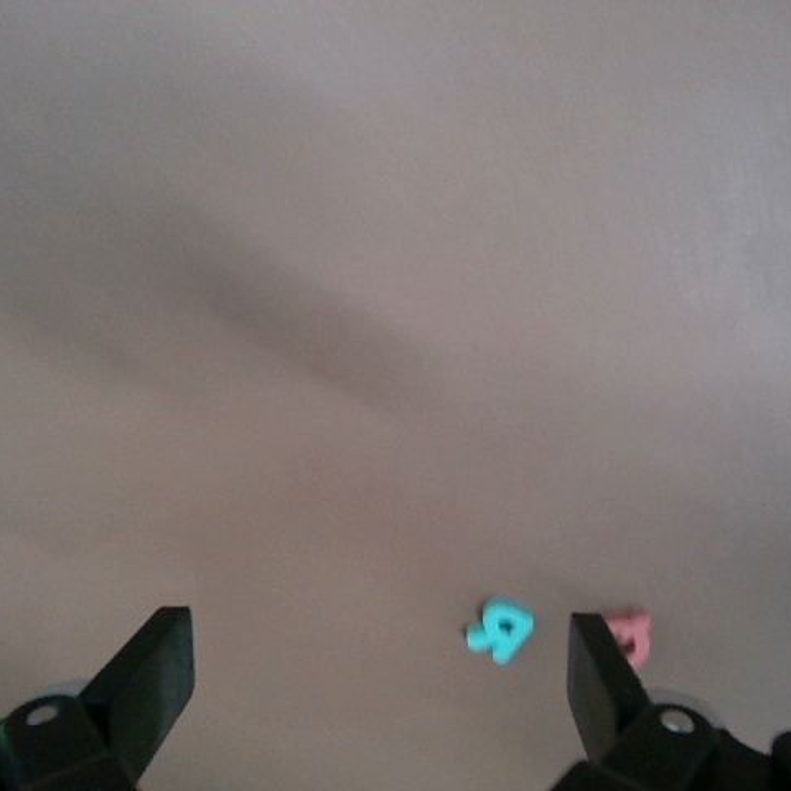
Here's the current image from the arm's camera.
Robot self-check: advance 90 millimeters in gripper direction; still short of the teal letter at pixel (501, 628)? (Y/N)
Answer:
Y
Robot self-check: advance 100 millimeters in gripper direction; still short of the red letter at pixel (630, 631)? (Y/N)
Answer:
Y
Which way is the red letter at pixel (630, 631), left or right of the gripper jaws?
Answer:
right
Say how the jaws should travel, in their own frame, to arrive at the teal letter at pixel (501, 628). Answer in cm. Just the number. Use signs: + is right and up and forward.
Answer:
(5.3, -7.6, 17.5)
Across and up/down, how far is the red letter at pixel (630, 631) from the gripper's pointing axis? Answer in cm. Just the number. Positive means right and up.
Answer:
(12.0, -7.3)
